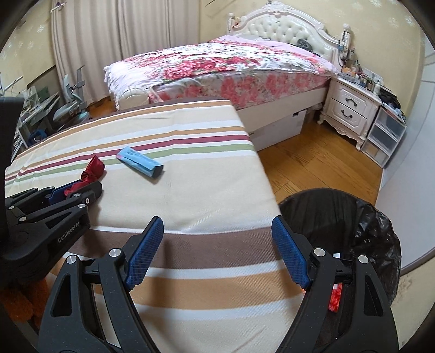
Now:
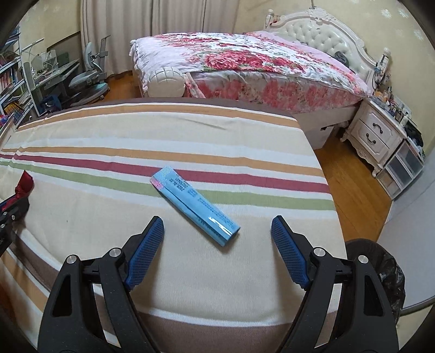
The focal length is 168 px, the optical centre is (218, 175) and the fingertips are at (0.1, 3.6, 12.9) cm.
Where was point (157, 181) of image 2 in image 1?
[120, 155]
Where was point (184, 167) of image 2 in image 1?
[137, 144]
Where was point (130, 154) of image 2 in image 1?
[105, 146]
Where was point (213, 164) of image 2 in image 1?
[155, 138]
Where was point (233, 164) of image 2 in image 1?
[168, 136]
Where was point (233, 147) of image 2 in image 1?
[169, 126]
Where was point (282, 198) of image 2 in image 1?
[200, 148]
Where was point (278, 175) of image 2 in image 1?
[199, 135]
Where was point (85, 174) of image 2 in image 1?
[77, 164]
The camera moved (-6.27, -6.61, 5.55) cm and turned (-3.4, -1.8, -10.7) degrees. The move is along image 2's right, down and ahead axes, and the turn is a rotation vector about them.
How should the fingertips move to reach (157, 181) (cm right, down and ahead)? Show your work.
Match in image 1: (120, 155)
Lens distortion: too large to triangulate
Estimated depth ≈ 13.9 cm
Right of the camera ≈ -5.2 cm
Down from the camera ≈ 0.5 cm
Offset = (right, down, depth) - fingertips = (-5.2, 0.5, 13.9) - (0.1, 3.6, 12.9) = (-5.3, -3.1, 1.0) cm
Between the fingers? no
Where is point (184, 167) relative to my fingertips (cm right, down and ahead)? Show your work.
Match in image 1: (137, 144)
Lens distortion: too large to triangulate
Estimated depth ≈ 15.2 cm
Right of the camera = (x - centre x) · depth / focal length = (184 - 218) · 15.2 / 168 = -3.1 cm
Down from the camera = (y - centre y) · depth / focal length = (167 - 175) · 15.2 / 168 = -0.7 cm
Offset = (right, down, depth) - fingertips = (-3.1, -0.7, 15.2) - (0.1, 3.6, 12.9) = (-3.2, -4.3, 2.3) cm
Between the fingers? no
